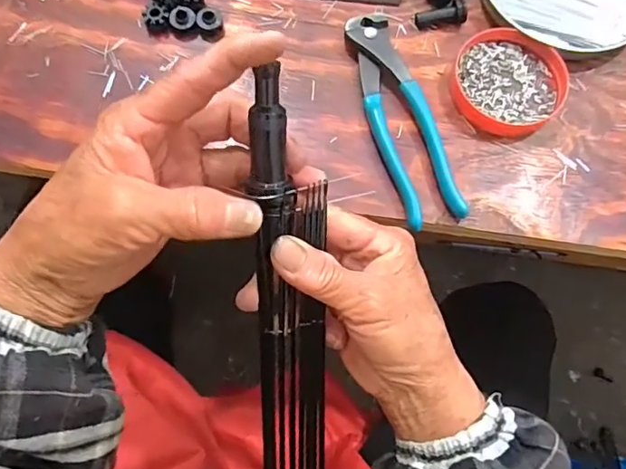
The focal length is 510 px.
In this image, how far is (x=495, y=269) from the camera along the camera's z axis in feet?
3.674

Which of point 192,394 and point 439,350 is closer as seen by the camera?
point 439,350

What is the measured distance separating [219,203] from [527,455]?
19.9cm

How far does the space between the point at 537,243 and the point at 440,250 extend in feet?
2.641

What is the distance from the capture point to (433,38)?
381mm

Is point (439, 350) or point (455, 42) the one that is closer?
point (439, 350)

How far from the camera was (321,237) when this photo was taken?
27.4cm

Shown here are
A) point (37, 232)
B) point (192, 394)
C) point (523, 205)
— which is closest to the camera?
point (37, 232)

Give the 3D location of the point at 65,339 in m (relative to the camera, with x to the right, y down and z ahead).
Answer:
(-0.119, 0.050, 0.249)

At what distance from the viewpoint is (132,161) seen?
22.9cm

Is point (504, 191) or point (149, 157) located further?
point (504, 191)

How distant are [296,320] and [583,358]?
994 mm

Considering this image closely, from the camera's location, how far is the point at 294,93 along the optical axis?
0.363 metres

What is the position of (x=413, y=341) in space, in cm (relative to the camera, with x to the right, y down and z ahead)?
(5.1, 5.5, 25.8)

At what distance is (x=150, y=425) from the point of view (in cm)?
47.5

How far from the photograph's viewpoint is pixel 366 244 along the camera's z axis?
0.919 feet

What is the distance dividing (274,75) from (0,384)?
176 millimetres

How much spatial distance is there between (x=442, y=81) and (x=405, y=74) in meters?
0.035

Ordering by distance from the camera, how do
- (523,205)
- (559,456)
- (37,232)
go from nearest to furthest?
1. (37,232)
2. (559,456)
3. (523,205)

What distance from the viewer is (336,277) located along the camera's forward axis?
0.842 feet

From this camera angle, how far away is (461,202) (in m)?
0.328

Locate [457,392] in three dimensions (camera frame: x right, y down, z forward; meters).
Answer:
(0.076, 0.084, 0.268)

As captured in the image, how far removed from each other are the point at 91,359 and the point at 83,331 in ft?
0.059
